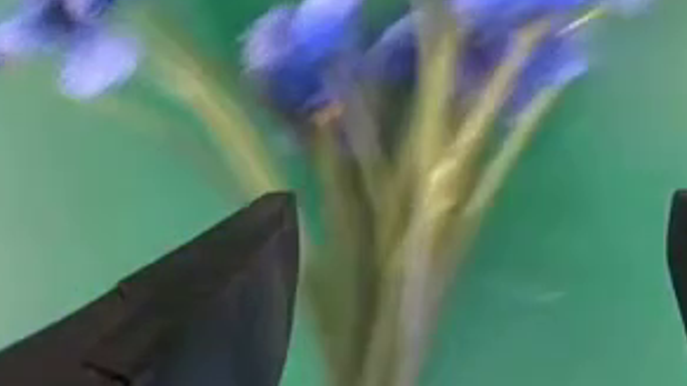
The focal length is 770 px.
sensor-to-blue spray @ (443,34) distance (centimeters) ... 18.8
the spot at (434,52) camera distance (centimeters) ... 18.9
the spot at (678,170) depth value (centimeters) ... 20.3
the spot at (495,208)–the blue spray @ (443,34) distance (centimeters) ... 5.6
